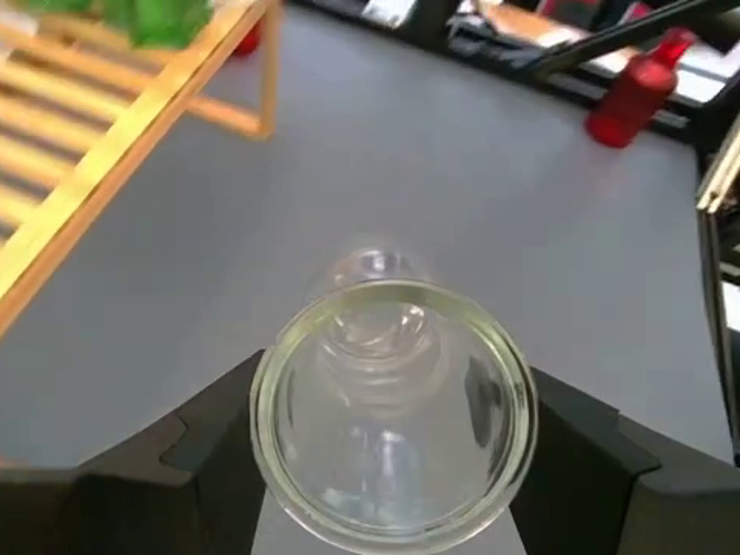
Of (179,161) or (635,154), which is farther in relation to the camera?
(635,154)

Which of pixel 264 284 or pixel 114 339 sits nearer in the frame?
pixel 114 339

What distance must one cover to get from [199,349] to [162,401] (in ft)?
0.157

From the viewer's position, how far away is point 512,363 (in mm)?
89

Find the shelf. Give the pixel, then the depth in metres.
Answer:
[16, 170], 0.234 metres

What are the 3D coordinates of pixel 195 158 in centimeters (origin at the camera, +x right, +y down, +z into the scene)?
(-17.1, -11.6, 47.5)

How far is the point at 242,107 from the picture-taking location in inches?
20.64

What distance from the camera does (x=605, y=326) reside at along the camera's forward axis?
0.476 metres

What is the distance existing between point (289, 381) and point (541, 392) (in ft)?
0.143

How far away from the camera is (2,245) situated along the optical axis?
21.0cm

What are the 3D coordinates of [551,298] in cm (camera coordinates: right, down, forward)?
(16.7, 2.0, 48.0)

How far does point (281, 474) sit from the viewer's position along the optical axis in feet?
0.269

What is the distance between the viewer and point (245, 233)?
1.454 ft

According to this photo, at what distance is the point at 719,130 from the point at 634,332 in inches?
12.27

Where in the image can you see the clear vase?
(390, 404)

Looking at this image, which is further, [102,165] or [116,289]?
[116,289]

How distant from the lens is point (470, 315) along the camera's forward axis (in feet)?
0.297

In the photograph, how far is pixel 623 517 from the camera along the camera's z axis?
0.205ft

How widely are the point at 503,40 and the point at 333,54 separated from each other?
22.2cm
